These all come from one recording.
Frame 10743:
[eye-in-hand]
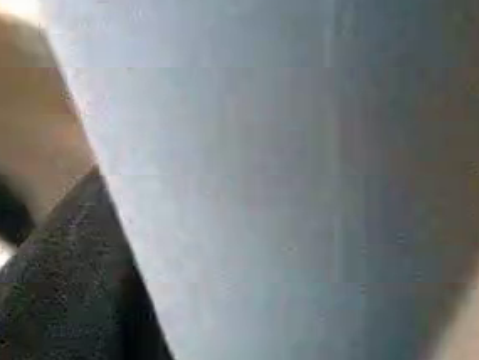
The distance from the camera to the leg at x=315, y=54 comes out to 4.4 centimetres.
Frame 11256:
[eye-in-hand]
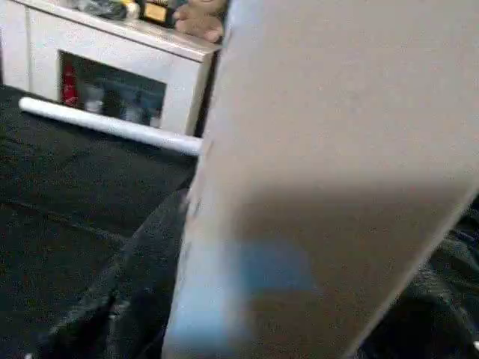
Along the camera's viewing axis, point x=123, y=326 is 6.1 centimetres out.
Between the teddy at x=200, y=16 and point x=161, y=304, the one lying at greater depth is the teddy at x=200, y=16.
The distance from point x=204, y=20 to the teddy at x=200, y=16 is 1.2 centimetres.
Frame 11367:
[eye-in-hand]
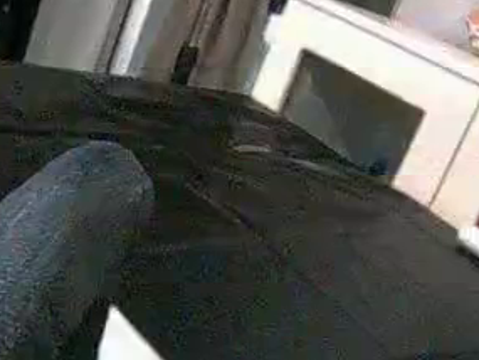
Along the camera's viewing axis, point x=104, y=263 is 8.2 centimetres out.
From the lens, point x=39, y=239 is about 7.6 centimetres away.
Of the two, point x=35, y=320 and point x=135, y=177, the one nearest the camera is point x=35, y=320.
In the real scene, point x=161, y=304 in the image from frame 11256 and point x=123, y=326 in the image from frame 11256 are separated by 0.9 centimetres, point to point.
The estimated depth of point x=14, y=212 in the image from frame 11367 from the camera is 7.9 centimetres.
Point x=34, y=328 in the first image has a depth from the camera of 7.0 centimetres.
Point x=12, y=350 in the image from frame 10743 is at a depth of 6.7 centimetres.
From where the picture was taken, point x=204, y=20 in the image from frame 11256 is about 70.8 centimetres away.
